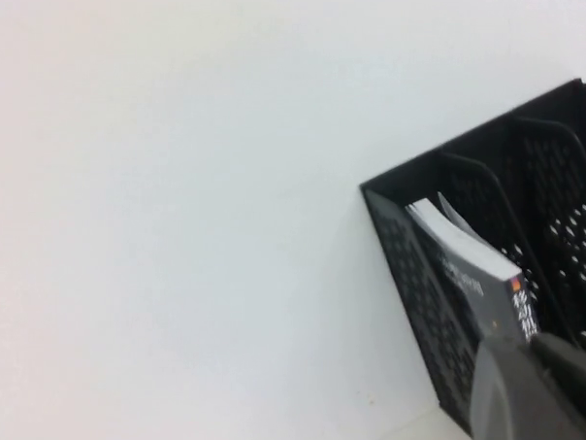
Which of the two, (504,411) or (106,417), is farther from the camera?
(106,417)

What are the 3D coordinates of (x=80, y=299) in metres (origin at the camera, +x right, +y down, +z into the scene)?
(-0.186, 0.070, 0.513)

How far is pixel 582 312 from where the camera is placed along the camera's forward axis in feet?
2.078

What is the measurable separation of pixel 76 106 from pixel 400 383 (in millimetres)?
428

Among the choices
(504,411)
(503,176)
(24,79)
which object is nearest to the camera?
(504,411)

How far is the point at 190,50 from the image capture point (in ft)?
1.592

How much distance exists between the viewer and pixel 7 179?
1.538 ft

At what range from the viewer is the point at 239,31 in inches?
19.40

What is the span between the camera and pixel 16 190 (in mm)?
473

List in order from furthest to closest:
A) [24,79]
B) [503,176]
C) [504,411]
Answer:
[503,176] → [24,79] → [504,411]

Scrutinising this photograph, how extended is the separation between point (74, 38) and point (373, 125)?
26.6 centimetres

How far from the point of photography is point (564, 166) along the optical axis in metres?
0.556

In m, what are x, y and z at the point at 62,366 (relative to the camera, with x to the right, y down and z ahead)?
(-0.206, 0.131, 0.525)

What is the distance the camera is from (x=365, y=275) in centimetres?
59.0

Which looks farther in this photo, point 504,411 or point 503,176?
point 503,176

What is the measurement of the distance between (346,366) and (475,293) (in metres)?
0.234

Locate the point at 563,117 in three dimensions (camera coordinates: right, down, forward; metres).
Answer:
(0.271, -0.103, 0.598)

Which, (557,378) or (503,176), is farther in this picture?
(503,176)

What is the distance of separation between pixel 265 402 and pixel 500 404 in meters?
0.534

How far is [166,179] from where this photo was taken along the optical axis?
50.7 cm

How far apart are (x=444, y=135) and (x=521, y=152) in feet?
0.268

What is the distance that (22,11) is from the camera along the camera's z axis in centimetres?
44.2

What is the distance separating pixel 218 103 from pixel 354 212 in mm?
167
